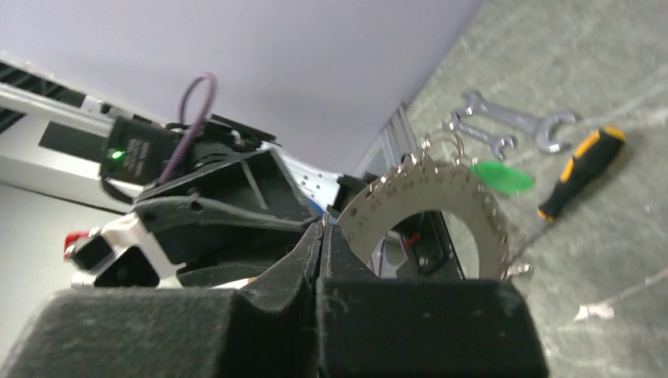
How much further from the camera does the point at (x=532, y=81) appear to be than the point at (x=205, y=154)? (Unit: millimeters) Roughly is fine. Answer: 130
How far does the camera sit from the point at (x=434, y=151)? (Unit: millimeters) Roughly is fine. Answer: 596
For this image, is the point at (x=279, y=61) less than 500 mm away from the camera? Answer: No.
Are the camera and the point at (x=65, y=189) separated by more than 1000 mm? Answer: Yes.
